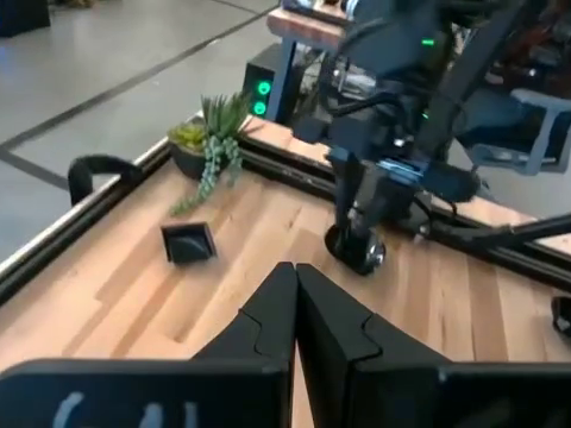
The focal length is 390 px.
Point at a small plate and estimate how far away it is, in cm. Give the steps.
Pixel: (192, 241)
Opposite edges: (166, 247), (211, 237)
Span in pixels = √((211 - 166)² + (247 - 237)²) = 46 px
Real span ≈ 5.9 cm
Depth = focal length · real span / span in pixels = 390 · 5.9 / 46 = 50.0 cm
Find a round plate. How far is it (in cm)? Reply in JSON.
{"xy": [358, 247], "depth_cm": 51.4}
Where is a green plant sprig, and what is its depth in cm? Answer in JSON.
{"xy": [214, 131], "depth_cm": 57.2}
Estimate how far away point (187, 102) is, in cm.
267.9
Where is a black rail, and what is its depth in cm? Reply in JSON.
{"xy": [60, 243], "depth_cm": 45.7}
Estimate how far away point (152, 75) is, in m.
2.933
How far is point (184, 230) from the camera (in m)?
0.504
